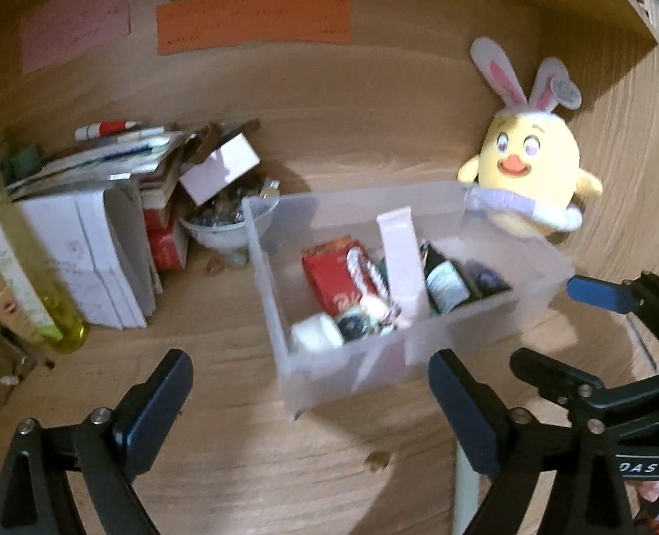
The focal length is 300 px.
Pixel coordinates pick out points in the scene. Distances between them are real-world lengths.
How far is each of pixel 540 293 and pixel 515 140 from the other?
0.701ft

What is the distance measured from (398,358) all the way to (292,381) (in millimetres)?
67

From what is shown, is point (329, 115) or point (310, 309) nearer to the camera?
point (310, 309)

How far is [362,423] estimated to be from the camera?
0.18m

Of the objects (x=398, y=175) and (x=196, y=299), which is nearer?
(x=196, y=299)

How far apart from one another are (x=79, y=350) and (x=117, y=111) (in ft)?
0.82

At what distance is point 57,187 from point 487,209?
0.41 meters

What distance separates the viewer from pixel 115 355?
20.2 cm

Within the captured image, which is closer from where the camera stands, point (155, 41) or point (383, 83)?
point (155, 41)

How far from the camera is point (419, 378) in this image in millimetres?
211

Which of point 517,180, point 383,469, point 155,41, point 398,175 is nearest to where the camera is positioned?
point 383,469

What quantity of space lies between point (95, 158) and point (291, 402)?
0.785 ft

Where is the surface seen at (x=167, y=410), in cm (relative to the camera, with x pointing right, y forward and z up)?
(-5.0, 7.7, -4.5)

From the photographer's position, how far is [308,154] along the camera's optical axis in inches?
13.58

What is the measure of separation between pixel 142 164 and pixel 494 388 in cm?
31.6

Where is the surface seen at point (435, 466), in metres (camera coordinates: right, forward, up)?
(0.072, 0.158, -0.130)

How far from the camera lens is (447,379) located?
3.64 inches

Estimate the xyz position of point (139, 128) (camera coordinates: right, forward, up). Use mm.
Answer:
(-195, 245, 147)

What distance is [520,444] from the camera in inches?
2.13

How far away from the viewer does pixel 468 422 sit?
0.07 meters

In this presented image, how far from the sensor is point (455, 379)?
0.09m

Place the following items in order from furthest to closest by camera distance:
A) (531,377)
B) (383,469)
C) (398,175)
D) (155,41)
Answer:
(398,175) → (155,41) → (383,469) → (531,377)

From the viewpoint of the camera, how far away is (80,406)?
0.16 metres
